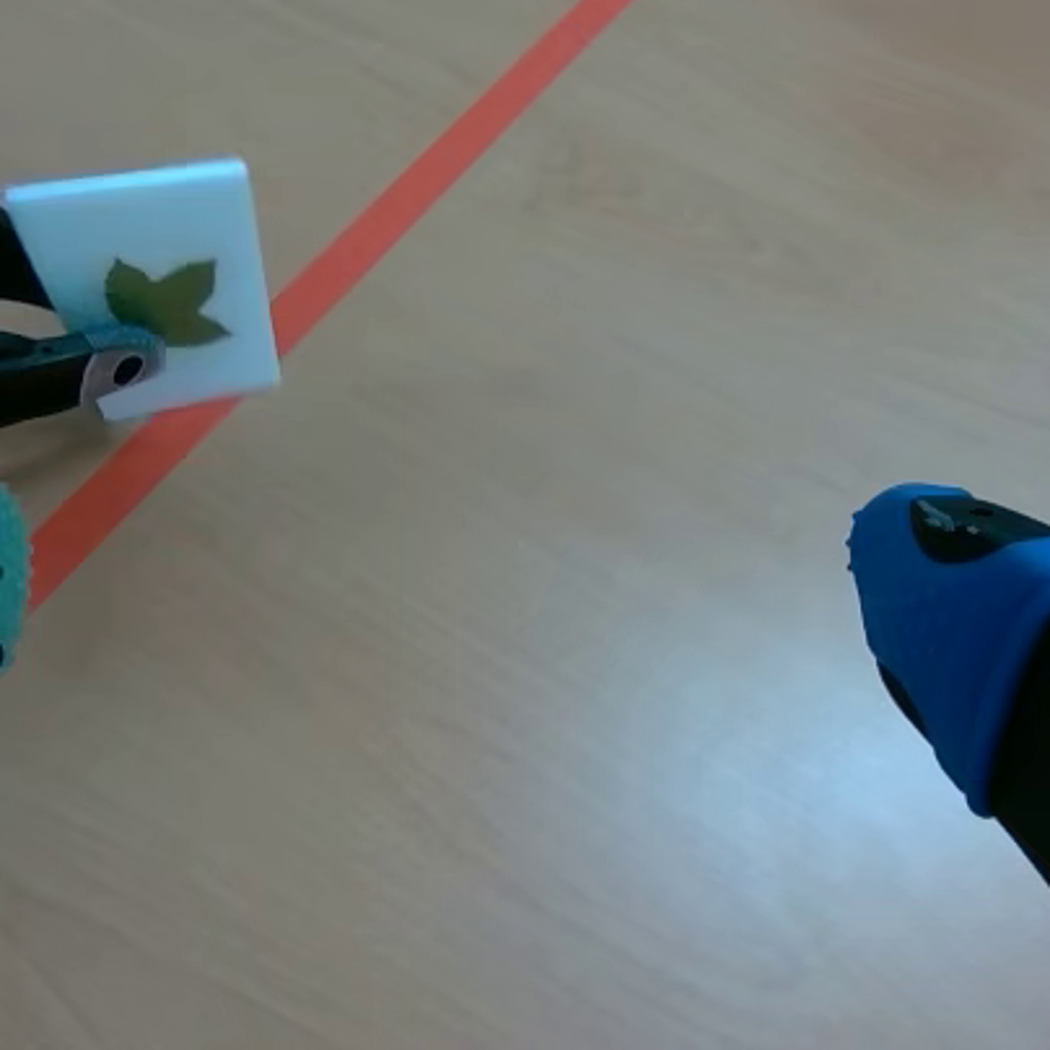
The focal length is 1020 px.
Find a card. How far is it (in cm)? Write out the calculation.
Pixel: (151, 247)
Endpoints: (54, 305), (263, 270)
Apparent span = √((263 - 54)² + (305 - 270)²) = 212 px
Actual span ≈ 6.0 cm
Distance from the camera = focal length × actual span / apparent span = 1020 × 6.0 / 212 = 28.9 cm
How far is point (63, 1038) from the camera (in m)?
0.252
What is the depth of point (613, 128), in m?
0.449
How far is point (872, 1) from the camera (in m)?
0.515
